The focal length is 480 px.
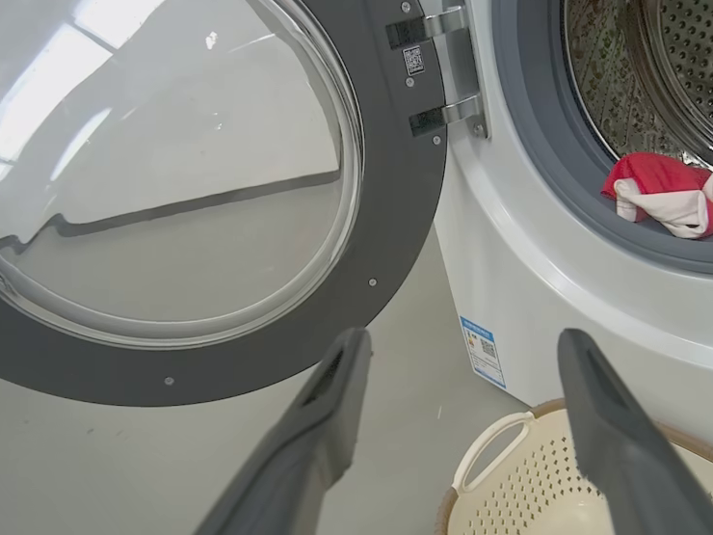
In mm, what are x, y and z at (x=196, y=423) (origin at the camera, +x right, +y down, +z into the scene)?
(-281, 278, 882)

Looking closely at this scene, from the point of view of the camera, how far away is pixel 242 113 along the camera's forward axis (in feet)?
1.318

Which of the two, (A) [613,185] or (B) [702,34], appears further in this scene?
(B) [702,34]

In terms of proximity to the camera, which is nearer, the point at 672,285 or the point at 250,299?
the point at 672,285

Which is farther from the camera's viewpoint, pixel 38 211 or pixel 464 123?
pixel 464 123

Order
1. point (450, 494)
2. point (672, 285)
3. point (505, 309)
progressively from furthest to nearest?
point (505, 309) > point (450, 494) > point (672, 285)

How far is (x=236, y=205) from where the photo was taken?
0.429m

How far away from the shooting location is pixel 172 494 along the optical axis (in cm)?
74.7

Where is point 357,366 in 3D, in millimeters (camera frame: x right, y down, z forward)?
(0, 21, 99)

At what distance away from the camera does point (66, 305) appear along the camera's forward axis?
1.394 feet

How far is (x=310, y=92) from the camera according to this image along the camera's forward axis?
405 millimetres

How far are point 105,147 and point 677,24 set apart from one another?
0.692m

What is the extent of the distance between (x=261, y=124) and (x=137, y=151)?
9.3 centimetres

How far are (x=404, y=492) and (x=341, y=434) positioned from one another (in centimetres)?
59.4

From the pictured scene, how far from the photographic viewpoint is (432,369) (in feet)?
2.624

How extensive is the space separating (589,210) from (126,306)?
1.338 feet

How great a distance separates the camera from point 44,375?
1.419ft

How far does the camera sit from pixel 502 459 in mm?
452

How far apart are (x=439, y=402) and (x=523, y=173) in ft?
1.371

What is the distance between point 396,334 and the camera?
920mm

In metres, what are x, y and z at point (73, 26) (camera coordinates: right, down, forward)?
(-0.187, -0.160, 0.361)

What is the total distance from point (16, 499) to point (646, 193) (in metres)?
1.012

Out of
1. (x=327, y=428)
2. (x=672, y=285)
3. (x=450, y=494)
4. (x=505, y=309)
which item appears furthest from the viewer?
(x=505, y=309)
